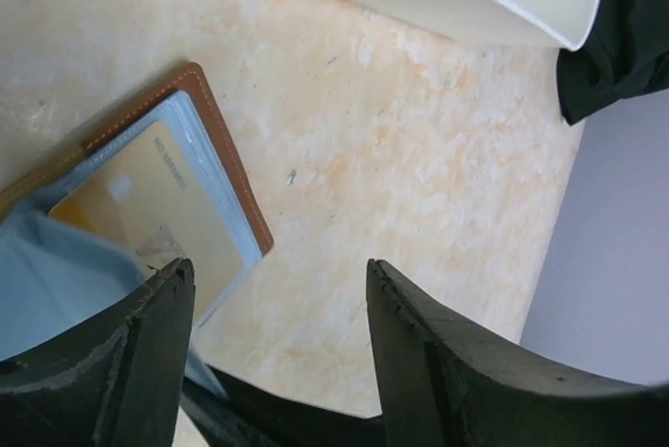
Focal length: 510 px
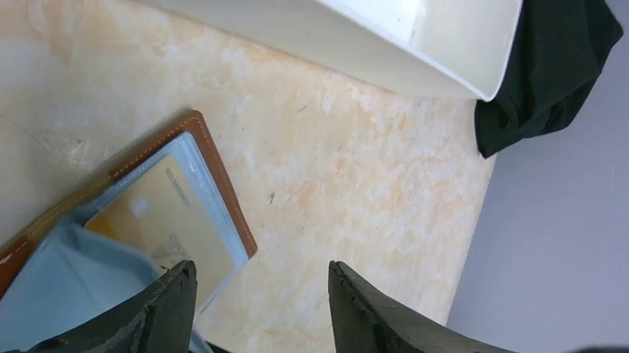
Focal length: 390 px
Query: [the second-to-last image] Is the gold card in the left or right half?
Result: left
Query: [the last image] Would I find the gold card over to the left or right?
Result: left
